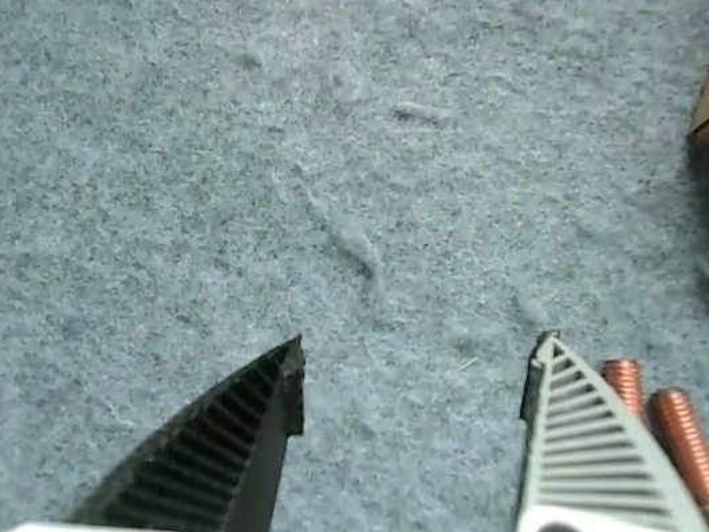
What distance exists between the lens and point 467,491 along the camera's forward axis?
165mm

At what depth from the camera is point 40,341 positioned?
0.175 metres

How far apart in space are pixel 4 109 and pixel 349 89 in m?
0.109

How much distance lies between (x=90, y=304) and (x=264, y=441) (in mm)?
97

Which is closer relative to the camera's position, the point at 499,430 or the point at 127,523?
the point at 127,523

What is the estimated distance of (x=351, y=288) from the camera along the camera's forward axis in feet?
0.574

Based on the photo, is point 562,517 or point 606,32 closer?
point 562,517

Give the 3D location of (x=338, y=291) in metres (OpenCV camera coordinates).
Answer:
(-0.005, 0.007, 0.175)

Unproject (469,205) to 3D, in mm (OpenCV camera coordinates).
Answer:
(34, -18, 178)

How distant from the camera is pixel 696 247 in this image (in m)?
0.175

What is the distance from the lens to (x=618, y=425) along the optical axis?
9.8 cm

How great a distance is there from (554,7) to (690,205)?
73mm

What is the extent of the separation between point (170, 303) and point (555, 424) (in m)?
0.117

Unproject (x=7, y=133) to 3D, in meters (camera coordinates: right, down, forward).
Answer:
(-0.109, -0.041, 0.187)

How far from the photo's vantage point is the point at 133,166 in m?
0.184

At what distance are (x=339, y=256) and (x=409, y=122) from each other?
0.152 feet

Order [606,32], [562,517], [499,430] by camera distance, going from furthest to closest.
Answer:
[606,32]
[499,430]
[562,517]

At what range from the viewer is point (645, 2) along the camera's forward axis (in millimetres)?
189

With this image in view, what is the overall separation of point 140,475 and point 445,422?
99mm

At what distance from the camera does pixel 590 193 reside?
0.178 m

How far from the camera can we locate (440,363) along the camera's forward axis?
17.1 centimetres

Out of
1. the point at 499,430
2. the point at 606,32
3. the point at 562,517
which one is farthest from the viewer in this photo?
the point at 606,32
